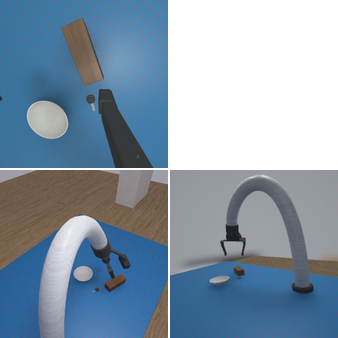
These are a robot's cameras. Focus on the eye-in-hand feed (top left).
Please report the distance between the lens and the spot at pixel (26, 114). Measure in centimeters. Around 29.4 centimeters.
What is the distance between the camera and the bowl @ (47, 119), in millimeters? Its depth is about 279 millimeters.
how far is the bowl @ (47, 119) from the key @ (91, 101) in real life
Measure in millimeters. Around 139 millimeters, point to point.
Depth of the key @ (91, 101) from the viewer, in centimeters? 23.9 centimeters.
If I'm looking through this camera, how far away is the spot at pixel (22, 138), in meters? 0.322 meters, roughly.
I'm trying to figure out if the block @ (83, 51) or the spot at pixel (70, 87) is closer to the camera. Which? The block @ (83, 51), I think.
